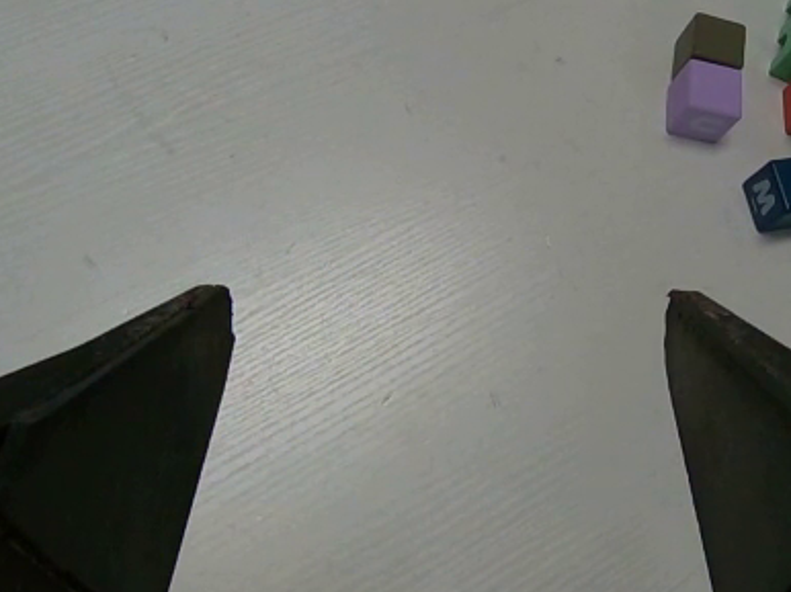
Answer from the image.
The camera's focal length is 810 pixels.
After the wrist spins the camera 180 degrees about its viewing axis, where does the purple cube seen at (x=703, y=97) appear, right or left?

left

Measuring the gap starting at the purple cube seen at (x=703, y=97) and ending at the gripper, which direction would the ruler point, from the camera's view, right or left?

left

